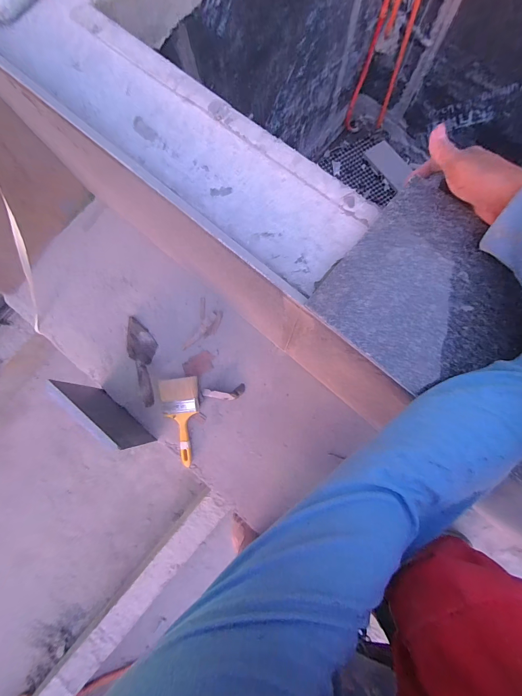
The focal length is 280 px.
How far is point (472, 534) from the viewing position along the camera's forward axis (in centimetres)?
66.3

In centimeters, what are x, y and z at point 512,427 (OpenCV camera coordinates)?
(22.3, 7.0, 24.4)

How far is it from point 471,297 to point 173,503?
140.8 cm

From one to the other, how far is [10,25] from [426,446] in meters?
0.872

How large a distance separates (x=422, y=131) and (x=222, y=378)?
66.52 inches

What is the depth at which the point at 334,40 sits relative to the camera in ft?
3.479

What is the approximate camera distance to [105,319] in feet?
2.527

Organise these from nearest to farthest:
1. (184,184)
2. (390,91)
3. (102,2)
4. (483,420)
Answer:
(483,420)
(184,184)
(102,2)
(390,91)

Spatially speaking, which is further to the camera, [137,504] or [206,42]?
[137,504]

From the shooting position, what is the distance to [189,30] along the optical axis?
620 millimetres

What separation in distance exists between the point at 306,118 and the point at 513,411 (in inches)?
60.21

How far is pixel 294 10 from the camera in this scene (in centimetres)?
82.8

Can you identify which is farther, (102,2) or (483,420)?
(102,2)

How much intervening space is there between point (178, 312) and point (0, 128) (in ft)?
1.902

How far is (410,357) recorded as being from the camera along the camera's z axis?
311 millimetres

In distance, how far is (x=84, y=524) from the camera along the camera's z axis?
1.353m

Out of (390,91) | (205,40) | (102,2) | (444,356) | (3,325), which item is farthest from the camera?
(390,91)

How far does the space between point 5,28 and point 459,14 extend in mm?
1510

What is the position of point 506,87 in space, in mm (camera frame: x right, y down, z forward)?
(1003, -1066, 1129)

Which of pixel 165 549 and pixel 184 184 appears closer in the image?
pixel 184 184

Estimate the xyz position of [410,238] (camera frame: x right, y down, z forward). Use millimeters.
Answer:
(179, -131, 330)

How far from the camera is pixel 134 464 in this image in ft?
4.298

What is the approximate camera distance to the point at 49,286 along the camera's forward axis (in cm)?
76.8
